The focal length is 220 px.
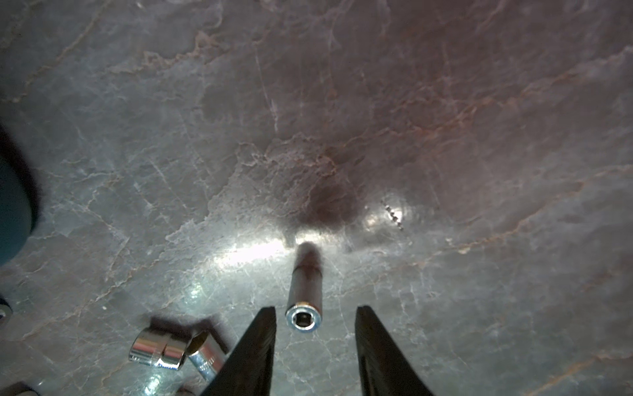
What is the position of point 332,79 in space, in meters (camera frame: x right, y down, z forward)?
(0.009, -0.044, 0.093)

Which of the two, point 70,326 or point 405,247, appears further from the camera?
point 70,326

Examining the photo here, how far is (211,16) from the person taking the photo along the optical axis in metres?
0.09

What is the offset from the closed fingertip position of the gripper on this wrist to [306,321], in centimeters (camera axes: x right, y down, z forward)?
(-0.3, 0.6, 1.2)

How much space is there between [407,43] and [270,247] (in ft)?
0.35

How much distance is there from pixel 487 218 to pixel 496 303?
0.177 feet

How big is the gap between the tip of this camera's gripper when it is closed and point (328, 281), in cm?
3.3

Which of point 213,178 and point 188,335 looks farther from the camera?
point 188,335

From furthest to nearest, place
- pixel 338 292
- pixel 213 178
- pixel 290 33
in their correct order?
pixel 338 292
pixel 213 178
pixel 290 33

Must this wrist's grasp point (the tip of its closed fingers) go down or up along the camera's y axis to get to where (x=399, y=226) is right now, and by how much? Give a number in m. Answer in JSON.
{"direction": "up", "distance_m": 0.035}

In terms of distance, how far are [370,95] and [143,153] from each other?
0.353ft

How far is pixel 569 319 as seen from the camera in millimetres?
130

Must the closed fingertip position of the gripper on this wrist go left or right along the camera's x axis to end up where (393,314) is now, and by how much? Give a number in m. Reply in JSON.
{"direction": "right", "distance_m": 0.049}

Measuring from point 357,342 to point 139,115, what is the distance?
13.3cm

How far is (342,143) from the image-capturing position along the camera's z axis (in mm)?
101

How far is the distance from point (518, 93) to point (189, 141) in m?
0.14

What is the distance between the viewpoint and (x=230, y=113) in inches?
3.87

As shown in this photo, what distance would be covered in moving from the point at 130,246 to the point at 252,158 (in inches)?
3.40

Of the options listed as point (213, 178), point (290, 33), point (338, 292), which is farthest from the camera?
point (338, 292)

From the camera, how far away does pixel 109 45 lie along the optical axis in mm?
91

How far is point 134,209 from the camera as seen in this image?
0.378ft

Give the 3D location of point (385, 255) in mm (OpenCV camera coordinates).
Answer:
(40, 31, 120)

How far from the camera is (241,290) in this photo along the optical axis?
0.430 feet

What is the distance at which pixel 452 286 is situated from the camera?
0.411 ft

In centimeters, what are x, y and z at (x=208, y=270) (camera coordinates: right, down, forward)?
(-5.9, 4.0, 12.7)

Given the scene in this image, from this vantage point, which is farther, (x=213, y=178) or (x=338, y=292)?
(x=338, y=292)

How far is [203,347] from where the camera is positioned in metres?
0.13
